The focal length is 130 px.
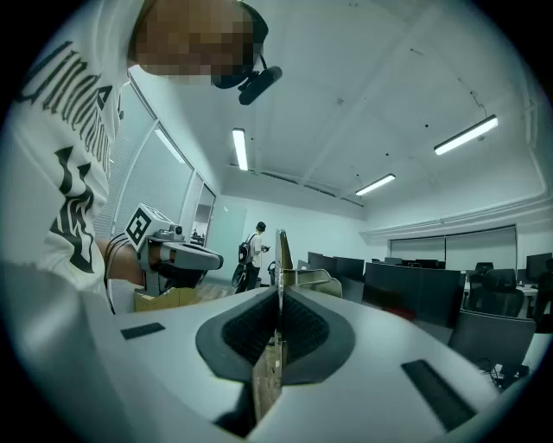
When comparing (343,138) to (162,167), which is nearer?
(162,167)

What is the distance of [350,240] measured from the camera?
409.8 cm

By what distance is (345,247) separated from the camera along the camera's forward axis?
13.118 ft

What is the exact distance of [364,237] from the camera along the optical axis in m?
4.254

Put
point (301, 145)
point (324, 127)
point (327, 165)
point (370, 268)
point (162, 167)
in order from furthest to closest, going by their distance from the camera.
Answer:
point (327, 165), point (301, 145), point (324, 127), point (162, 167), point (370, 268)

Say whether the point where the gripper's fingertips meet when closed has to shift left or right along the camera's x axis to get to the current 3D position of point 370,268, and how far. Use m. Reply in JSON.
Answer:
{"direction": "right", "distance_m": 0.632}

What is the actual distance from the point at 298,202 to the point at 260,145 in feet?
6.558

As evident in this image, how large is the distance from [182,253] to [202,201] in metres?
3.121

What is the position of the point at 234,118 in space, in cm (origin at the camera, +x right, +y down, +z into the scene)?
(-92.6, -216.8, 224.6)

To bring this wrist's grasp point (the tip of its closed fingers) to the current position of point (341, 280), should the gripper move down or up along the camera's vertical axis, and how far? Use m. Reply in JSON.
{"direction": "down", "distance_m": 0.600}

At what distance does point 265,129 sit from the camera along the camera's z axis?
2.486 metres

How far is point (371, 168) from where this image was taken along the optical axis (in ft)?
9.398

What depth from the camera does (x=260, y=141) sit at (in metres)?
2.765

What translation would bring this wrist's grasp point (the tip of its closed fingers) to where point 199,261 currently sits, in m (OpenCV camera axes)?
(-0.127, 0.015, 0.088)

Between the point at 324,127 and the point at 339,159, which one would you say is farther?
the point at 339,159

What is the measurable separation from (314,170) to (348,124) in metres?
1.820

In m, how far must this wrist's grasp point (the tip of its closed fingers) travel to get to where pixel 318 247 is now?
3.968

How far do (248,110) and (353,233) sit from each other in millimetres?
4633

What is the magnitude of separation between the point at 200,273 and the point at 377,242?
5121 mm

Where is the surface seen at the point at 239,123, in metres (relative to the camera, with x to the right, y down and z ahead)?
(-0.847, -2.133, 2.388)

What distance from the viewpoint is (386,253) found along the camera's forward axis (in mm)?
3437

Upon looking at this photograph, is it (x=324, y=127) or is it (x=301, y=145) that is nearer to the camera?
(x=324, y=127)

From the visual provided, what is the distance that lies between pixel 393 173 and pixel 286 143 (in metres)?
2.942

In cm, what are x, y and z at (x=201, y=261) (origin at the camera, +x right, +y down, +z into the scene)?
(-13.0, 6.8, 19.7)

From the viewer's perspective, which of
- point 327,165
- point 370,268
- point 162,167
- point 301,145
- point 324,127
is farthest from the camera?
point 327,165

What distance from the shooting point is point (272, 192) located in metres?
3.965

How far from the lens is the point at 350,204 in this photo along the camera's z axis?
14.708 ft
